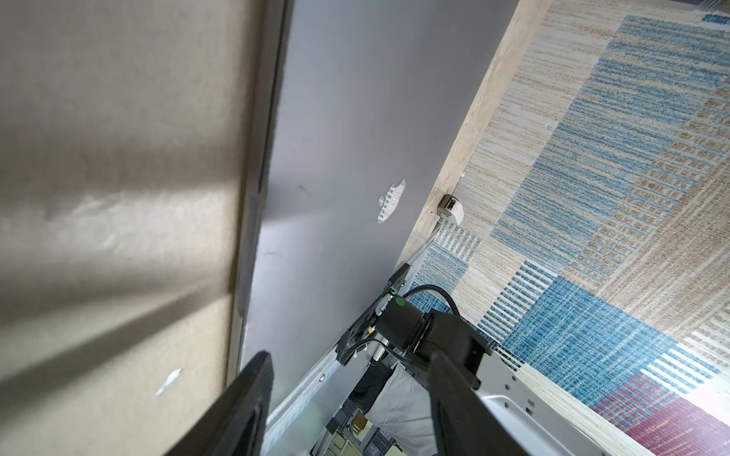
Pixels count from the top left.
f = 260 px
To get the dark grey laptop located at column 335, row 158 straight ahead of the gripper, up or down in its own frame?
up
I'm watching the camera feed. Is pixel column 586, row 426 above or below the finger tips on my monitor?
below
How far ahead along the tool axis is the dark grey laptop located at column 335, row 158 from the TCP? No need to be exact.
4 cm
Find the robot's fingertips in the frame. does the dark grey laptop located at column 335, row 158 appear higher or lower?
higher
